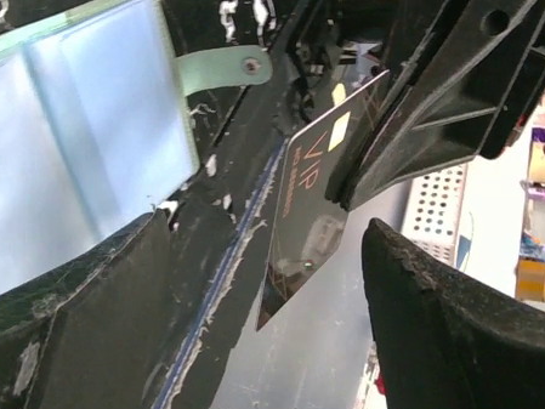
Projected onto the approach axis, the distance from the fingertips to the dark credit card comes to 1.1cm.
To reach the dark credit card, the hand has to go right.
